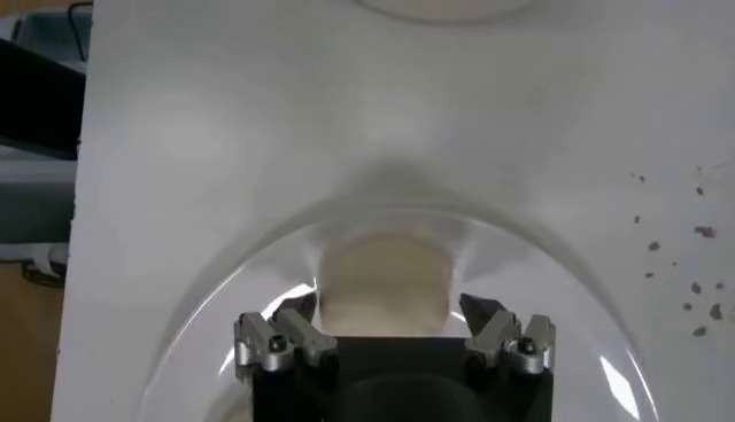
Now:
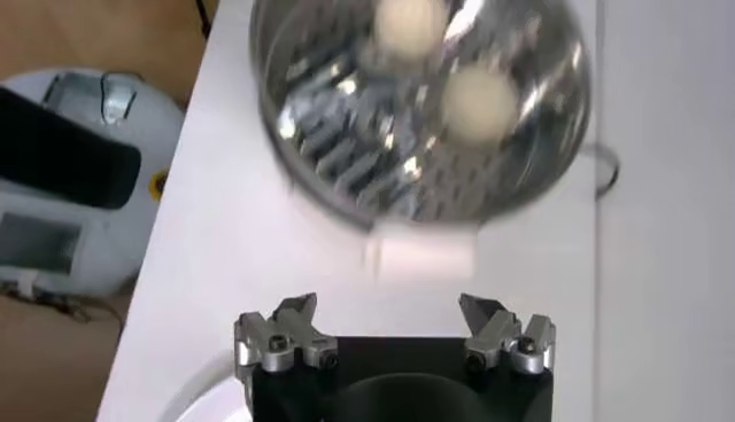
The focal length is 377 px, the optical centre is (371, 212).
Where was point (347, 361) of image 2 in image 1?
on the gripper
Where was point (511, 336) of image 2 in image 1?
on the gripper
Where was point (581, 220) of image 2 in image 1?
out of view
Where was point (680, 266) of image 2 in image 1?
out of view
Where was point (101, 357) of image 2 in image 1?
hidden
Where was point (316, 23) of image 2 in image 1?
out of view
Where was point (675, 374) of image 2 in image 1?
out of view
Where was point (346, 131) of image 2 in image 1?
out of view
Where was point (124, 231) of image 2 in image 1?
hidden
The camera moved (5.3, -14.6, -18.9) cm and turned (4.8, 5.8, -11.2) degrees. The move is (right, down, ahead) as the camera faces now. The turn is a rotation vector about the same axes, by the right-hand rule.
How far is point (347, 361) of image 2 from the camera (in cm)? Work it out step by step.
In image 1: it moves with the camera, so can't triangulate
Depth ≈ 15.0 cm
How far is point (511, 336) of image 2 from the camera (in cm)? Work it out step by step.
In image 1: it moves with the camera, so can't triangulate
Depth ≈ 16.6 cm
